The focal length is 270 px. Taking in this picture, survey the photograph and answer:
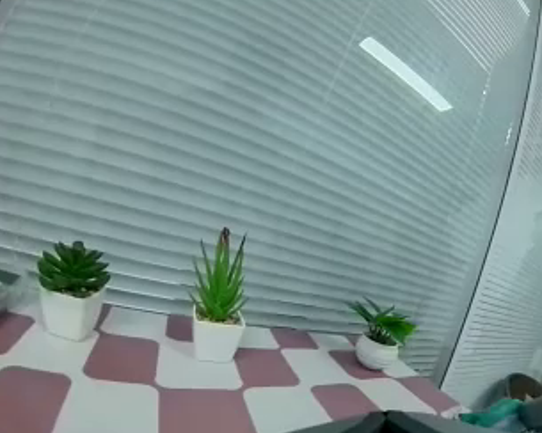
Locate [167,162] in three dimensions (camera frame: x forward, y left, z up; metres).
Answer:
(0.391, 0.141, 0.074)

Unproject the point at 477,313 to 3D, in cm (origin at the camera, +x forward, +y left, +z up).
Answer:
(55.5, -55.6, -25.9)

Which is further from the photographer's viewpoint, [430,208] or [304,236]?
[430,208]

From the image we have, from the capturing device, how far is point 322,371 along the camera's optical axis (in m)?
0.287

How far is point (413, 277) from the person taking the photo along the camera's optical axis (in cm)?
50.2

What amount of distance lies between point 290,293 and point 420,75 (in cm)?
49.9

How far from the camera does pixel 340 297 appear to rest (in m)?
0.464

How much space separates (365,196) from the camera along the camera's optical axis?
464 mm

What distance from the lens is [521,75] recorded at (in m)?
0.550

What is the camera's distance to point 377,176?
467 mm

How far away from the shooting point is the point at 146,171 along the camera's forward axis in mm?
385

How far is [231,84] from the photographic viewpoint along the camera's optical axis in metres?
0.405

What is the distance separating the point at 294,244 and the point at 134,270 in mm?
236

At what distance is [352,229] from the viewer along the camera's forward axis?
46.1 cm

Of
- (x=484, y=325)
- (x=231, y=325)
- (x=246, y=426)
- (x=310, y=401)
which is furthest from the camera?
(x=484, y=325)

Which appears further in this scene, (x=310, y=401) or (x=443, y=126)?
(x=443, y=126)

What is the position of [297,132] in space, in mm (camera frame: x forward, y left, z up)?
(431, -37, 132)

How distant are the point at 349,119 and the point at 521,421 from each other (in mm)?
486

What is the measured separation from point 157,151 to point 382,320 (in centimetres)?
37.9

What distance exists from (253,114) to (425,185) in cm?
35.5

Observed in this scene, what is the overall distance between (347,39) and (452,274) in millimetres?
554

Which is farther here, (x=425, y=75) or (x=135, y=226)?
(x=425, y=75)

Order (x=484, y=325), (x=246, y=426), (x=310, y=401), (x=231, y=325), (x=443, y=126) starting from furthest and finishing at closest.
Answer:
(x=484, y=325) > (x=443, y=126) > (x=231, y=325) > (x=310, y=401) > (x=246, y=426)
